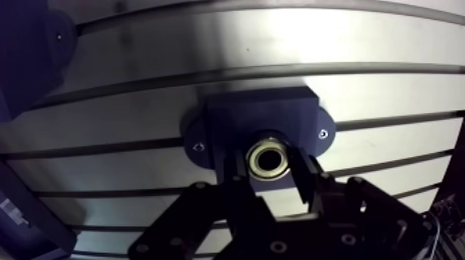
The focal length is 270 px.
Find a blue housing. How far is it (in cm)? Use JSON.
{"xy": [259, 114], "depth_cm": 17.3}
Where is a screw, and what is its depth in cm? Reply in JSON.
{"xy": [199, 146], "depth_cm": 20.1}
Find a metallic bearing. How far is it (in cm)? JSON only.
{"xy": [270, 159], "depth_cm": 18.1}
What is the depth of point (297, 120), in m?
0.176
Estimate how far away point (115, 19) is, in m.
0.165
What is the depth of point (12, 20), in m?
0.113
